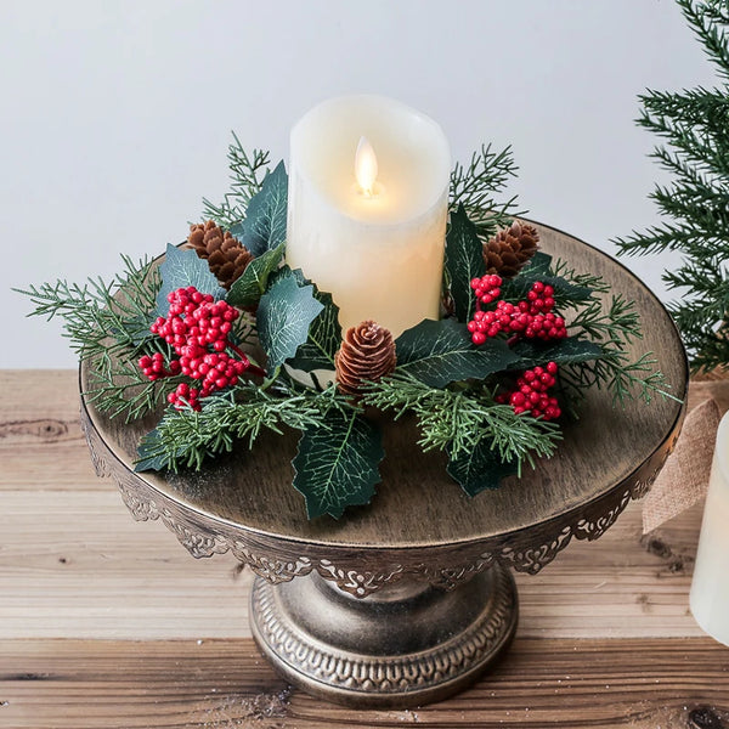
Between the white candle seen at (369, 209) and the artificial greenery seen at (316, 337), the distance is 66 mm.
To fit around the pine cone seen at (363, 356), the fingers should spread 26 mm.
Seen from the camera, the artificial greenery seen at (316, 337) lies at a depth of 752 mm.
The physical width of the white candle seen at (369, 209) comes out to 77 mm.
The physical length of the artificial greenery seen at (316, 337) comes to roughly 300 mm.
The actual length of the white candle seen at (369, 209) is close to 117 mm.
